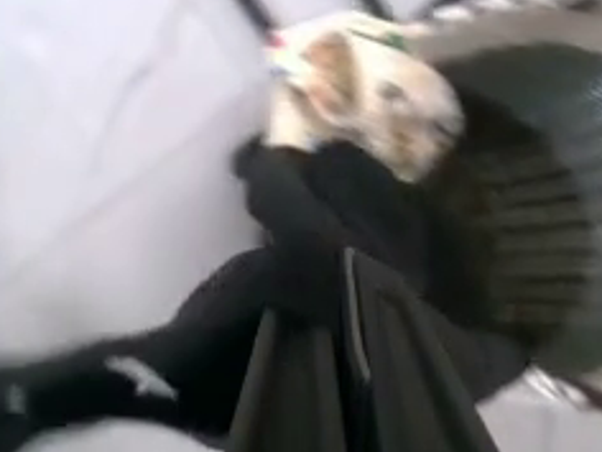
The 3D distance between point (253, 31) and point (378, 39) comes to 51 cm.
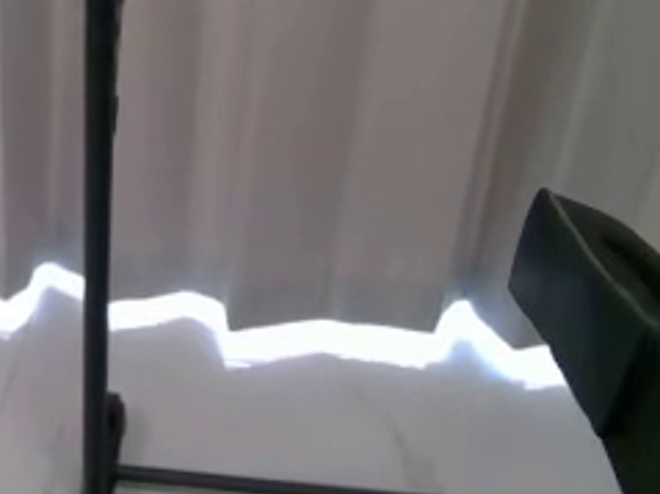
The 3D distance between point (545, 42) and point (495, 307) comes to 38 cm.
